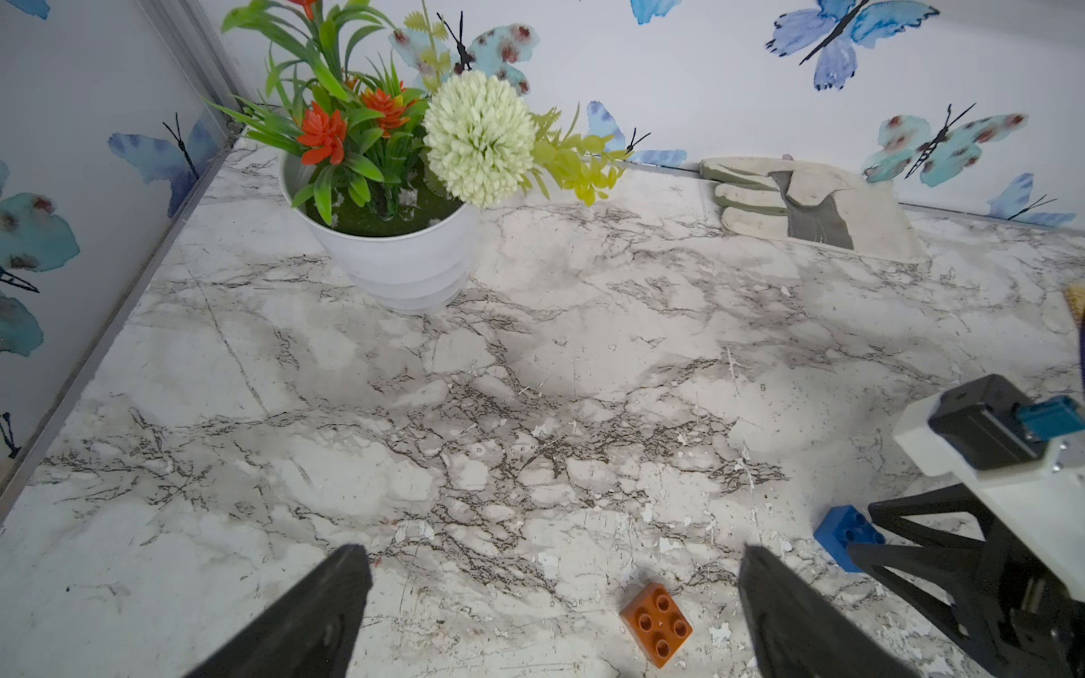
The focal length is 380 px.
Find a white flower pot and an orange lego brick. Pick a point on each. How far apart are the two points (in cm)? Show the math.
White flower pot: at (412, 269), depth ≈ 25.7 cm
Orange lego brick: at (653, 617), depth ≈ 24.4 cm
Gap in the image plane ≈ 26.4 cm
Depth gap = 25.7 − 24.4 = 1.3 cm
Distance = √(gap in the image plane² + depth gap²) = √(26.4² + 1.3²) = 26.4 cm
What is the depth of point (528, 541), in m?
0.271
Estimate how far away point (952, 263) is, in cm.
43.7
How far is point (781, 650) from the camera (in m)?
0.078
